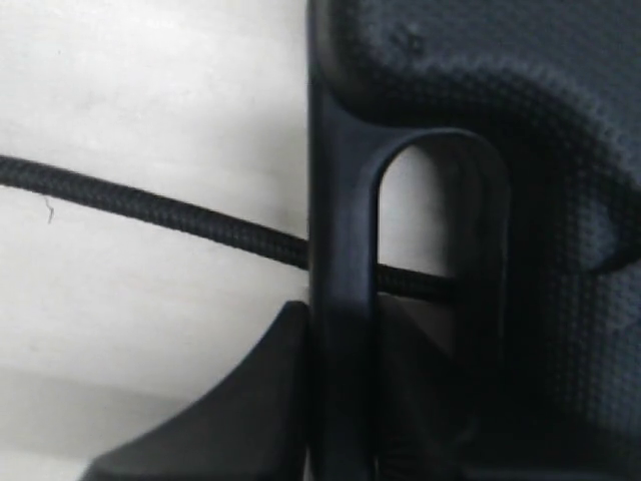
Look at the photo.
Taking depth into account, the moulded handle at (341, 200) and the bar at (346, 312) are 0.9 in apart.
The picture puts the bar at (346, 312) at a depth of 3.9 in.
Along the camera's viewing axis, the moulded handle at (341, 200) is 3.7 in out.
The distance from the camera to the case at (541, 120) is 3.1 in.
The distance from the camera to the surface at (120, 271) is 4.8 in.
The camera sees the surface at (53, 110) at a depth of 4.5 in.
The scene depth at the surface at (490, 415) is 2.6 in.
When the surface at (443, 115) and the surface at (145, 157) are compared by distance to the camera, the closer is the surface at (443, 115).
